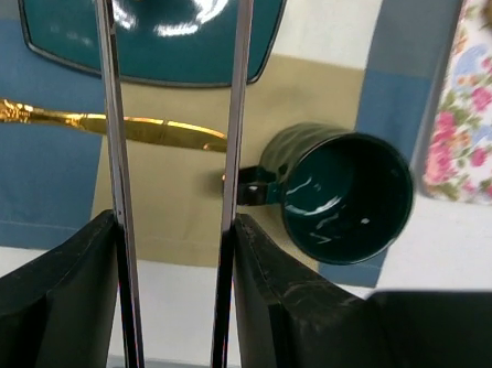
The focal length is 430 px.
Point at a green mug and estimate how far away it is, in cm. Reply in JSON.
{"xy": [341, 185], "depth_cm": 35.3}
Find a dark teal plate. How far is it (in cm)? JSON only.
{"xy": [177, 32], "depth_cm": 30.9}
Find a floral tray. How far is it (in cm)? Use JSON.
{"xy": [491, 144], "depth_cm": 36.9}
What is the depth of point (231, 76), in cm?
32.1
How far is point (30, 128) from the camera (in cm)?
33.0
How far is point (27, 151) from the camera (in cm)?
33.4
